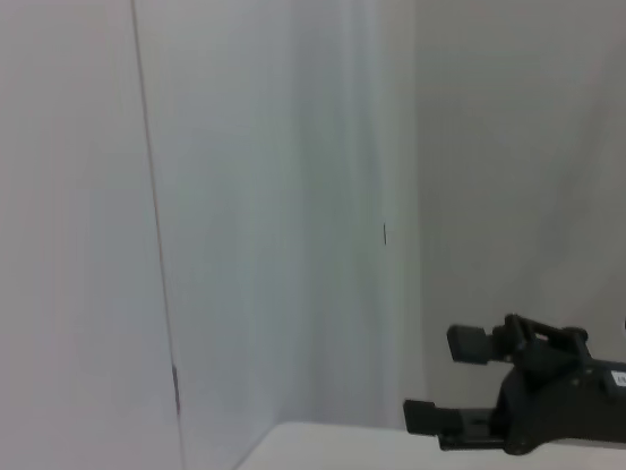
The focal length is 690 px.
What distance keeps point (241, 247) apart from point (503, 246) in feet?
3.31

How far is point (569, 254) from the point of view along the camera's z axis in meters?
1.57

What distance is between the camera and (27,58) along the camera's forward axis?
435 mm

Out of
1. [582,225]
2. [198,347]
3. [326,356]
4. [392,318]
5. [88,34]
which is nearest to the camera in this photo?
[88,34]

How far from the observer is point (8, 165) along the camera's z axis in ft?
1.38

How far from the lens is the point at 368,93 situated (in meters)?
1.15

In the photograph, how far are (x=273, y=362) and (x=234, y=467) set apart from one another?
13.3 cm

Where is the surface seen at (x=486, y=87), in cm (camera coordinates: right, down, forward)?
(38.2, -32.5, 153.3)

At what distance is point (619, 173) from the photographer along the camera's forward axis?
1.53m

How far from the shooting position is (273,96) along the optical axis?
0.79 metres

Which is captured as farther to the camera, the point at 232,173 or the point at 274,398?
the point at 274,398

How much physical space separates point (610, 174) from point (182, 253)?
47.60 inches

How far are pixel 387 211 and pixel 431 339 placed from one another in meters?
0.49

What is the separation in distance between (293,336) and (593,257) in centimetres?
96.2

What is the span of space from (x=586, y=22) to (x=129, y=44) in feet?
4.04

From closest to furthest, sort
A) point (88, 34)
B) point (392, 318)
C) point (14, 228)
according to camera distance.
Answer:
point (14, 228) → point (88, 34) → point (392, 318)

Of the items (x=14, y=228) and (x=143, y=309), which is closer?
(x=14, y=228)

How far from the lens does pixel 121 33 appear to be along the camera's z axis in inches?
20.56

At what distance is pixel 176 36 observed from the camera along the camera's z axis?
0.59m

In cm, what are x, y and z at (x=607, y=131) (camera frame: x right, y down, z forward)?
(64.0, -22.4, 151.7)

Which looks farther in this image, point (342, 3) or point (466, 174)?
point (466, 174)

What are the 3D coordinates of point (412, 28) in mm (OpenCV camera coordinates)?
(210, -434, 1466)

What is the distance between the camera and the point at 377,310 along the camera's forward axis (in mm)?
1235
